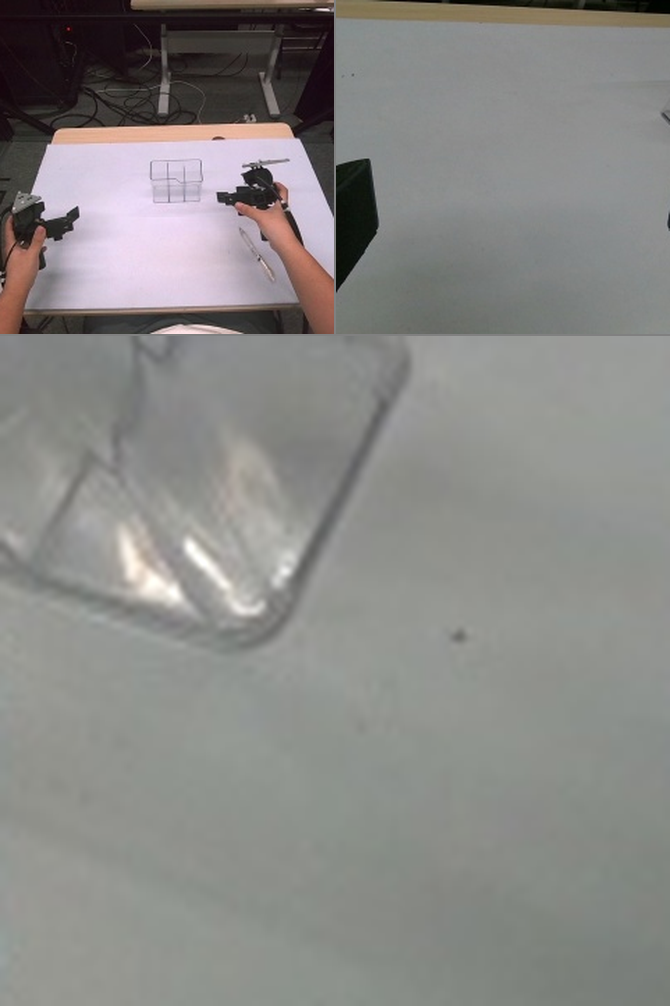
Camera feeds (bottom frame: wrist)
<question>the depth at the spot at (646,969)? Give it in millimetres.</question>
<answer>184 mm</answer>
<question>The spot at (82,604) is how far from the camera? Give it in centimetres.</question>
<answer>22.8 cm</answer>
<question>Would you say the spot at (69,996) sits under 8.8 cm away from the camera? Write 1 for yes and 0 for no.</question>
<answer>0</answer>
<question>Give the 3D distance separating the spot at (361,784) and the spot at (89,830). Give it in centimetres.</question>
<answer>4.1 cm</answer>
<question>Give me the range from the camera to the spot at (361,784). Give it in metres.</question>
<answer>0.204 m</answer>
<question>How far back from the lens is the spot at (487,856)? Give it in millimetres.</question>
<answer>195 mm</answer>
